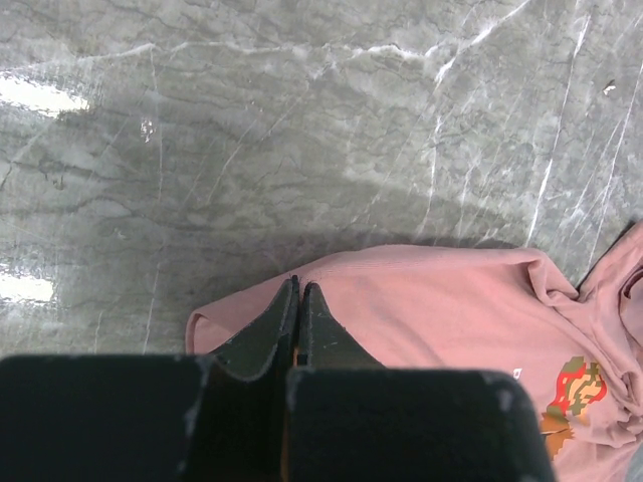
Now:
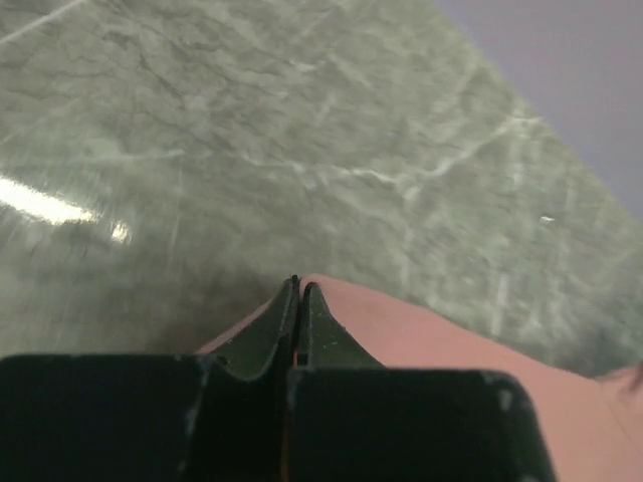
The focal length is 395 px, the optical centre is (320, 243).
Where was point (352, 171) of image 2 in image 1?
[367, 49]
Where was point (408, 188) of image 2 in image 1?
[438, 64]
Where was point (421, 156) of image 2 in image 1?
[456, 19]
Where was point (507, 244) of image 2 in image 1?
[557, 124]
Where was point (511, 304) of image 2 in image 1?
[555, 194]
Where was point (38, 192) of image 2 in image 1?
out of view
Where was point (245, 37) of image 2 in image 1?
out of view
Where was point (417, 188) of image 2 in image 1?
[449, 63]
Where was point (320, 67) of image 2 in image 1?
out of view
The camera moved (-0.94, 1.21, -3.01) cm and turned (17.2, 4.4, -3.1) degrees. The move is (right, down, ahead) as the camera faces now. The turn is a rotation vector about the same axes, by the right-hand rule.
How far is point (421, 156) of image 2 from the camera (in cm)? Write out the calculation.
Match in image 1: (456, 19)
Lens distortion: small
Corrected for the turn = (456, 19) rotated by (-17.2, -4.4, 3.1) degrees = (418, 165)
Disparity in y = 165 - 156 = 9 px, too small to triangulate
Estimated depth ~ 31.2 cm
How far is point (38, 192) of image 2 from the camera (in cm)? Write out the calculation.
Match in image 1: out of view, so can't triangulate
Estimated depth ~ 18.3 cm
